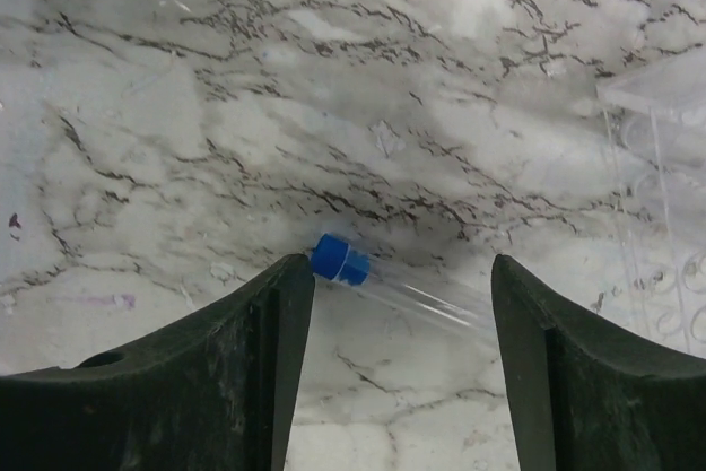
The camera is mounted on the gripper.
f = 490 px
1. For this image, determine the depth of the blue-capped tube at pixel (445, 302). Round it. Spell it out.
seventeen centimetres
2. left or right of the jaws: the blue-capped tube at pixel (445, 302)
right
